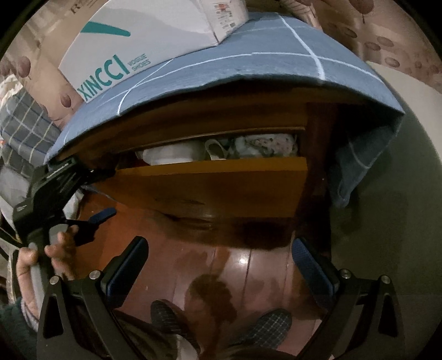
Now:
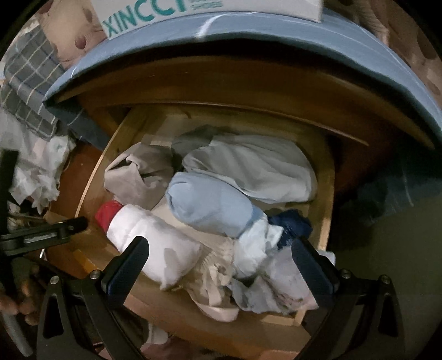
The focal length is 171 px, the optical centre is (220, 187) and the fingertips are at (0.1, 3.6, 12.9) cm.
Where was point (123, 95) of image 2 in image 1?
[108, 146]
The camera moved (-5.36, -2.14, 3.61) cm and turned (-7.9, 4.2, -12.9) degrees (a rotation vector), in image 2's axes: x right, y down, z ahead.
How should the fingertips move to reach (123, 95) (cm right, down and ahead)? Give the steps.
Match in image 1: (108, 146)
Lens distortion: too large to triangulate
Depth: about 16.5 cm
Right of the camera: about -12.2 cm
Down from the camera: about -11.6 cm
Offset = (right, down, depth) - fingertips = (-12.2, -11.6, 16.5) - (0.1, 3.6, 12.9) = (-12.3, -15.2, 3.6) cm
Between the fingers? no
